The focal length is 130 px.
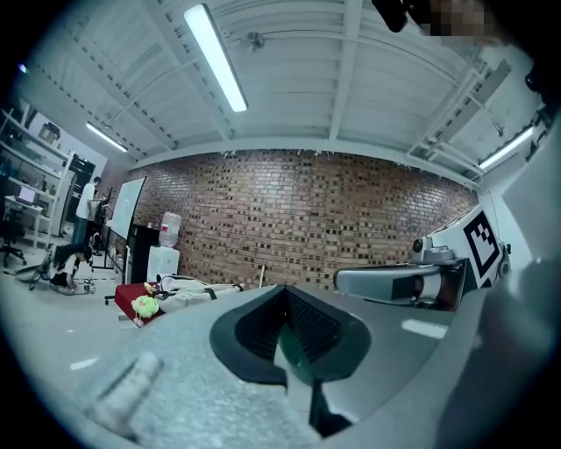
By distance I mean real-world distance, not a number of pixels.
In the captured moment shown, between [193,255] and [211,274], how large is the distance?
1.260 ft

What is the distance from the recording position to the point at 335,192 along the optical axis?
4.898 ft

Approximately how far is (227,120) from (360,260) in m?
2.72

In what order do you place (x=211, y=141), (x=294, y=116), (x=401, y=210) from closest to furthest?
(x=401, y=210) < (x=294, y=116) < (x=211, y=141)

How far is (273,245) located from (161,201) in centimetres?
214.7

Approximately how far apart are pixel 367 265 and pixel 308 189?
1.10 metres

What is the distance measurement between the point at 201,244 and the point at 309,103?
2.32 meters

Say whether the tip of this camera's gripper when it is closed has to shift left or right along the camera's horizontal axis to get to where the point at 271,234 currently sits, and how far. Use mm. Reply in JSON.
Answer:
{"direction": "left", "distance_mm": 131}

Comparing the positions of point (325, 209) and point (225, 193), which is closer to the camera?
point (325, 209)

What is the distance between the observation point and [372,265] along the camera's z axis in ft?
4.14

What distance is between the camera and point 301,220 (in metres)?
1.47

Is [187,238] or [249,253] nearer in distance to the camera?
[249,253]

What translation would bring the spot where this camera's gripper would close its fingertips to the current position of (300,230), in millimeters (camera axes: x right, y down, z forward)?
(192, 42, 1340)

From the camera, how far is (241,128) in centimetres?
188.2

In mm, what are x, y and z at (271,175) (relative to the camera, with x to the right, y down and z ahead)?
(-140, -591, 1646)

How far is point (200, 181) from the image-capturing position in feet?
5.85

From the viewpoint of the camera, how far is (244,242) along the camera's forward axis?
1500mm

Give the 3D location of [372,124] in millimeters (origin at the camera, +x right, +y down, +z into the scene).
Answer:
(1268, -1366, 1381)

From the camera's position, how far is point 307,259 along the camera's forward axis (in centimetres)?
137.6

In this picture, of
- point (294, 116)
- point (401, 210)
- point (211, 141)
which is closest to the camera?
point (401, 210)

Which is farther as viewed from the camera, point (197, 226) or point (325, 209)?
point (197, 226)

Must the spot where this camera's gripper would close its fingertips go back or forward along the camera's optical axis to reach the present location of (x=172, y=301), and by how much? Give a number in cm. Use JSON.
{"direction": "forward", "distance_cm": 25.9}

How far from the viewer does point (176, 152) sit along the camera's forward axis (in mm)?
2070

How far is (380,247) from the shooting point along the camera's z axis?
128.9cm

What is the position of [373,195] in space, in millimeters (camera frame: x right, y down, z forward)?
(1128, -316, 1425)

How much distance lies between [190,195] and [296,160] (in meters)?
1.64

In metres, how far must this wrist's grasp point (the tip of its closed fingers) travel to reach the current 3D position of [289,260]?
1.34
